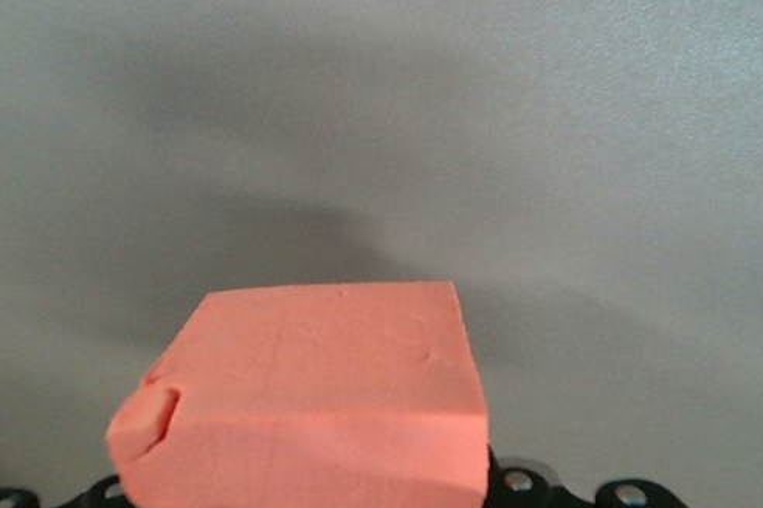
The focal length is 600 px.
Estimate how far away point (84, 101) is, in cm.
22.3
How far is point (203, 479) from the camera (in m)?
0.098
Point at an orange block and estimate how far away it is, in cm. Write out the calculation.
Location: (304, 429)
Endpoints: (110, 425), (486, 425)
Span in pixels = 486 - 110 = 376 px
Physical span ≈ 6.1 cm
Distance from the camera = focal length × physical span / span in pixels = 600 × 6.1 / 376 = 9.7 cm
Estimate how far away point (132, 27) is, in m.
0.213
